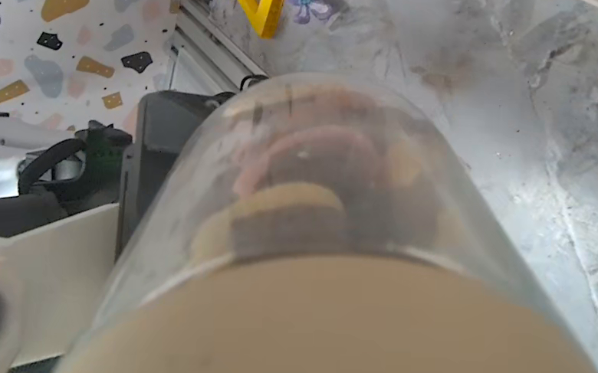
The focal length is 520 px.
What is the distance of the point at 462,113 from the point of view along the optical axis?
0.379m

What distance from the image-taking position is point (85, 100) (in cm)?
72.3

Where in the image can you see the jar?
[318, 152]

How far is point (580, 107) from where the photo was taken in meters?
0.312

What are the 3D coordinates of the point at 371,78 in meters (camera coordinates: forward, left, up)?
(0.447, -0.065, 0.092)

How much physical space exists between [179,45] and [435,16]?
0.442m

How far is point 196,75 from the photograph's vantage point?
689mm

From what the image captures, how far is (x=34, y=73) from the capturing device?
666 mm

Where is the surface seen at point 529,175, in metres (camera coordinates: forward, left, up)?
(0.346, -0.157, 0.009)

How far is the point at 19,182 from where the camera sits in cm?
26.0

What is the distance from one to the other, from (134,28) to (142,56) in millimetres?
42

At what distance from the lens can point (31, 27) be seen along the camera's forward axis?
2.068ft

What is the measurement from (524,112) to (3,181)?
0.313 m

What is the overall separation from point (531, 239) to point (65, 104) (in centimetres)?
61.3

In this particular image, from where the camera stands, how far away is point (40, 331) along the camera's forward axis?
0.178m
